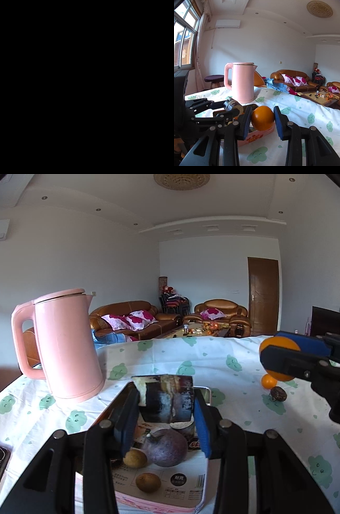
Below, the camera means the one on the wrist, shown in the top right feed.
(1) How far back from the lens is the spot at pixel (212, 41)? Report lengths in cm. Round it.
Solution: Depth: 195 cm.
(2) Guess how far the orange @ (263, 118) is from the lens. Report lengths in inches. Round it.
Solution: Around 4 in.
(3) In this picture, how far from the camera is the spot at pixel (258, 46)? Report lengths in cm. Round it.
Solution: Roughly 249 cm.
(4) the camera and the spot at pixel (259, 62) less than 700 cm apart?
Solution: Yes
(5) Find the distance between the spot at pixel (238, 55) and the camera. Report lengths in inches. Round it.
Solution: Depth: 93 in.
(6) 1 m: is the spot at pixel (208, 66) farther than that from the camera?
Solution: Yes
